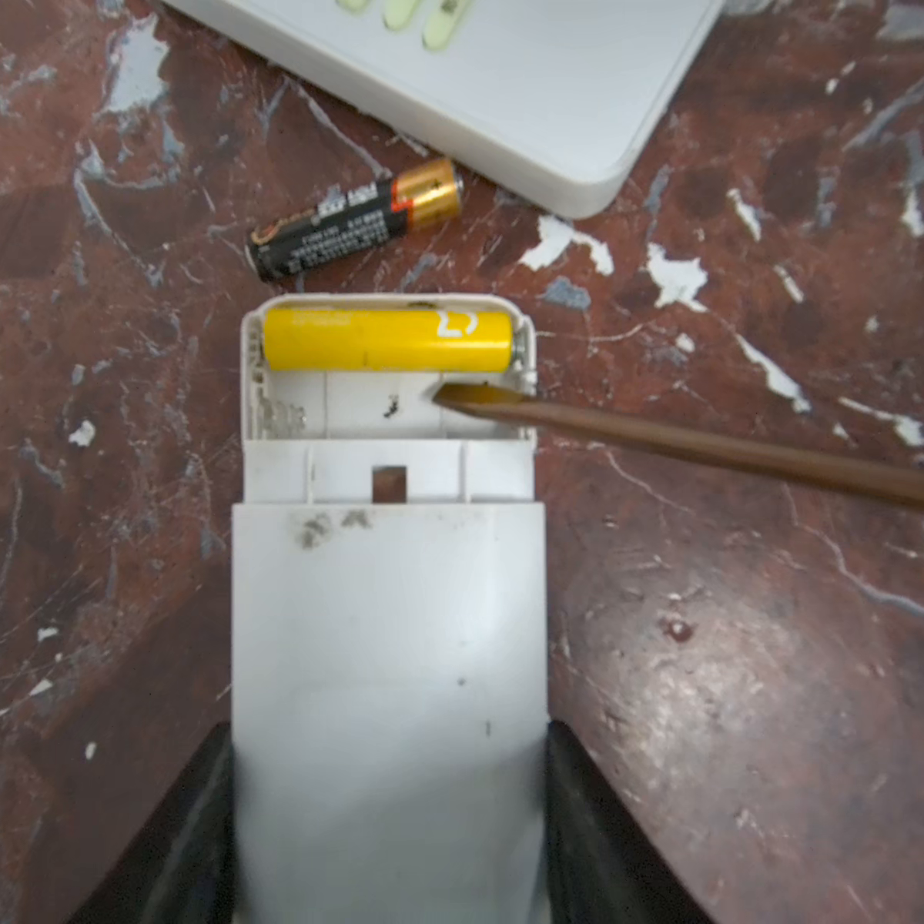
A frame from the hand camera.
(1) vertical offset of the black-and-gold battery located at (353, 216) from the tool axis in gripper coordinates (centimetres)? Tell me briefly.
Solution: It's 8.2 cm up.
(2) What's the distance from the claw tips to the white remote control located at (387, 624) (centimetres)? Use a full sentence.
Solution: The Euclidean distance from the gripper fingertips to the white remote control located at (387, 624) is 2.8 cm.
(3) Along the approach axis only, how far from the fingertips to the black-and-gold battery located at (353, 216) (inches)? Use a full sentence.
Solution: The axial distance from the jaws to the black-and-gold battery located at (353, 216) is 1.8 in.
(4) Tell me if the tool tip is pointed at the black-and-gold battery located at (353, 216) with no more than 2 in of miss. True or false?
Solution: False
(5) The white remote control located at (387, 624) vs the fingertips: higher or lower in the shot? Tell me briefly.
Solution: In the shot, the white remote control located at (387, 624) appears higher than the fingertips.
